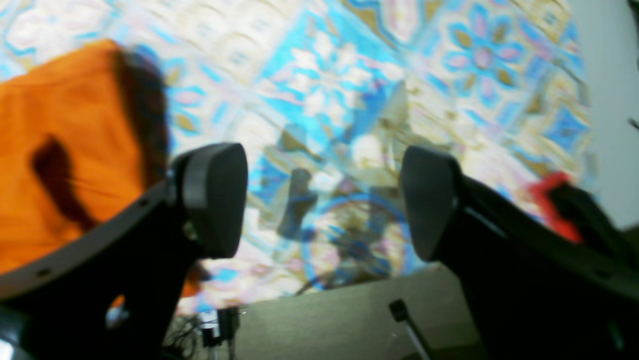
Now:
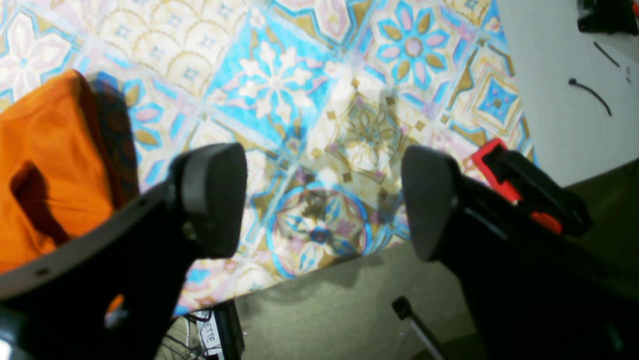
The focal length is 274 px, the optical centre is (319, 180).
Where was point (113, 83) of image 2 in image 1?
[152, 59]
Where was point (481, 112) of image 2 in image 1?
[547, 140]
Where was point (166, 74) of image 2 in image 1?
[212, 55]
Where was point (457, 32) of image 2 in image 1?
[532, 47]
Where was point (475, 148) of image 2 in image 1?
[535, 178]
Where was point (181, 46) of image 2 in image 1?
[231, 26]
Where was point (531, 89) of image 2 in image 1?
[602, 120]
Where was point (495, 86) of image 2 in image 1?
[564, 113]
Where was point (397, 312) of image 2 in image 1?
[393, 314]
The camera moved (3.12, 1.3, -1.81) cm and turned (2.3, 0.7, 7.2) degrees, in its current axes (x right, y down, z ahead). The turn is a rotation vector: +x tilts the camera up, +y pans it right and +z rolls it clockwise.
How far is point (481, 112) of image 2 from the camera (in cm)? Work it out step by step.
Match in image 1: (547, 140)
Lens distortion: small
With the camera's turn undone = (547, 140) rotated by (-2.3, -0.7, -7.2) degrees = (534, 124)
Shift in x = 534 - 481 = 53 px
Pixels from centre = 534 - 319 = 215 px
Depth = (focal length × move right - pixels from centre × move ahead) / shift = (274 × 3.12 - 215 × (-1.81)) / 53 = (854.88 - (-389.15)) / 53 = 1244.03 / 53 = 23.5 cm
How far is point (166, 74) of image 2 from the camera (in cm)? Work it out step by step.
Match in image 1: (212, 55)
Lens distortion: small
With the camera's turn undone = (212, 55) rotated by (-2.3, -0.7, -7.2) degrees = (196, 82)
Shift in x = 196 - 166 = 30 px
Pixels from centre = 196 - 319 = -123 px
Depth = (focal length × move right - pixels from centre × move ahead) / shift = (274 × 3.12 - (-123) × (-1.81)) / 30 = (854.88 - 222.63) / 30 = 632.25 / 30 = 21.1 cm
